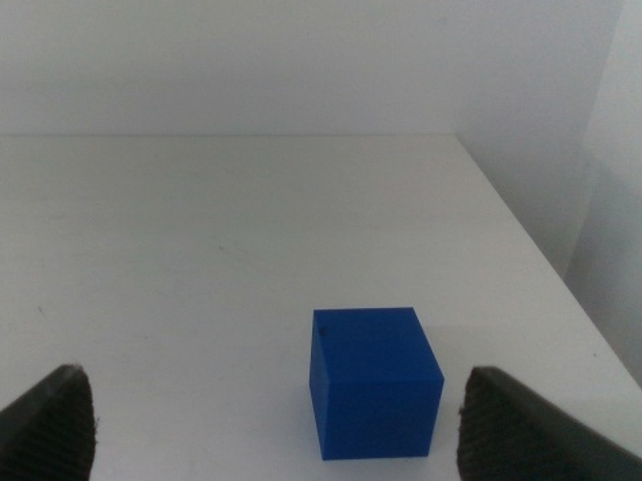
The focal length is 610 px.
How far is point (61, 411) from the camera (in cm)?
10.0
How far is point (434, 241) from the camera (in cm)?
45.1
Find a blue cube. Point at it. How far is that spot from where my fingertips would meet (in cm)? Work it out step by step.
Where the fingertips would meet: at (276, 411), depth ≈ 11.9 cm
Blue cube: at (375, 369), depth ≈ 26.1 cm
Ahead = object depth − fingertip depth = 26.1 − 11.9 = 14.2 cm
Right of the fingertips ≈ 5.1 cm
Down from the fingertips ≈ 2.1 cm
Straight-line distance = √(ahead² + right² + down²) = √(14.2² + 5.1² + 2.1²) = 15.2 cm
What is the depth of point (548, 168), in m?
0.656
